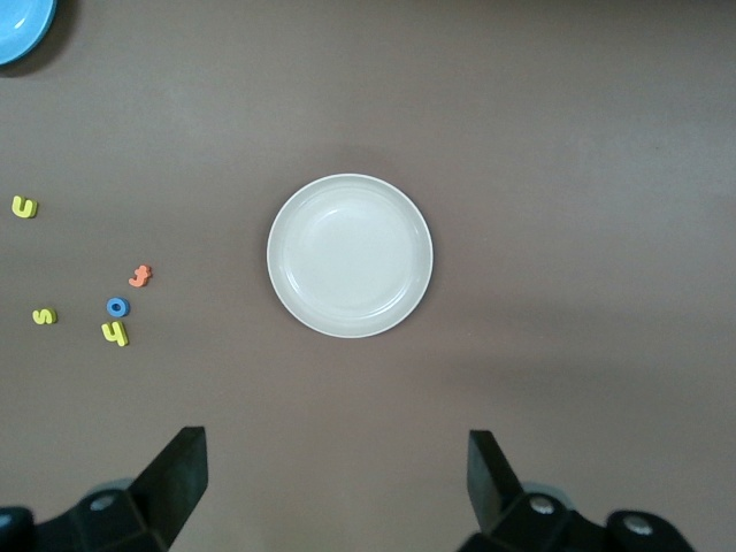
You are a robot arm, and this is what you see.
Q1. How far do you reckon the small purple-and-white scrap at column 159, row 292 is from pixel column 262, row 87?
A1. I can't answer that: there isn't a small purple-and-white scrap in the photo.

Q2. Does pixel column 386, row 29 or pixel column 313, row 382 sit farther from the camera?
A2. Pixel column 313, row 382.

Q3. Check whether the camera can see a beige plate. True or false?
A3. True.

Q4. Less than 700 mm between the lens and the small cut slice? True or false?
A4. I can't spot any small cut slice.

